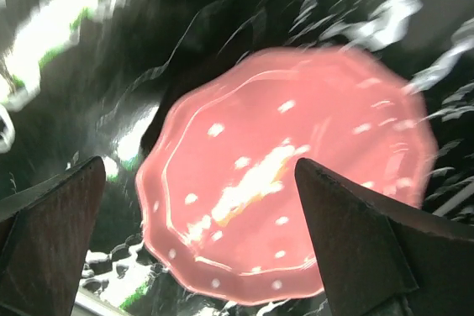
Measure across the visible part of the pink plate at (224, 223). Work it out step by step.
Physical span ≈ 19.4 cm
Edge pixels: (168, 267), (390, 73)
Span in pixels = sqrt((390 - 168)^2 + (267 - 73)^2) = 295 px
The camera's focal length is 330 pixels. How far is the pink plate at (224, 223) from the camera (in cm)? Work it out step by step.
Distance = focal length * physical span / span in pixels = 330 * 19.4 / 295 = 21.7 cm
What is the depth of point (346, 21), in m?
0.197
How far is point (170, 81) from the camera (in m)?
0.197
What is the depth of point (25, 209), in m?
0.084
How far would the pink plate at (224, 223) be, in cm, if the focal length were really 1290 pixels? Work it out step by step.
Distance = focal length * physical span / span in pixels = 1290 * 19.4 / 295 = 84.8 cm
